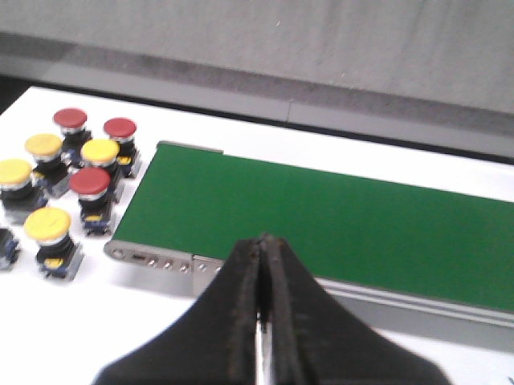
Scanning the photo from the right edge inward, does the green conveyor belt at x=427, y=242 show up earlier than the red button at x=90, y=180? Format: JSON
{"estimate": "yes"}

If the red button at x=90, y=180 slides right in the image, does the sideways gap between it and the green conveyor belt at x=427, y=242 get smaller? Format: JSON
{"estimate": "yes"}

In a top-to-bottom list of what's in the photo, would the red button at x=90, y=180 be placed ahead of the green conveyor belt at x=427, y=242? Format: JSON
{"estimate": "yes"}

